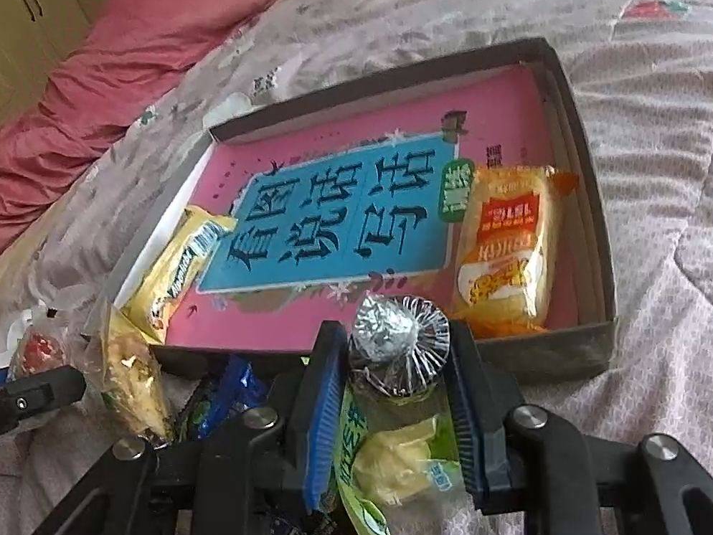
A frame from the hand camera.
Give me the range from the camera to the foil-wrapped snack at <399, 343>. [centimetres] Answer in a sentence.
The camera sees the foil-wrapped snack at <399, 343> at a depth of 10.0 centimetres.
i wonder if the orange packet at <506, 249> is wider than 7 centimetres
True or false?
false
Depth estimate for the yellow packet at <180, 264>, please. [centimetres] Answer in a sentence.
The yellow packet at <180, 264> is at a depth of 25.6 centimetres.
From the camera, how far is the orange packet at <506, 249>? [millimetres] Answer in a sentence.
Seen from the camera, the orange packet at <506, 249> lies at a depth of 164 millimetres.
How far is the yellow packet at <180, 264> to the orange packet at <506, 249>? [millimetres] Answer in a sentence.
The real-world distance between the yellow packet at <180, 264> and the orange packet at <506, 249> is approximately 203 millimetres.
